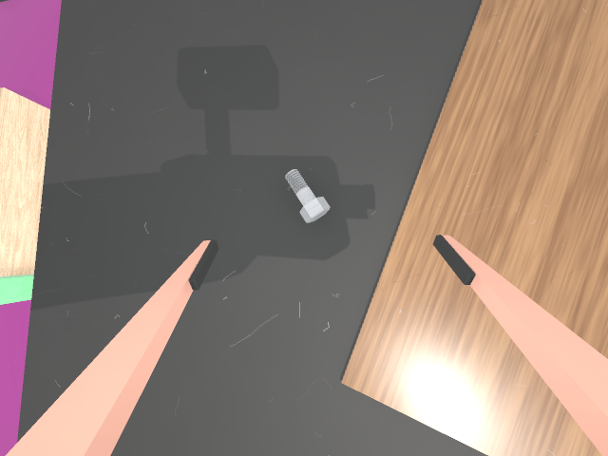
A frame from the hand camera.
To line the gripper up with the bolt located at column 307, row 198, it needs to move 7 millimetres left.
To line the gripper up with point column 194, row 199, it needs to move 89 millimetres left.
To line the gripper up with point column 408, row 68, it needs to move 60 millimetres right.
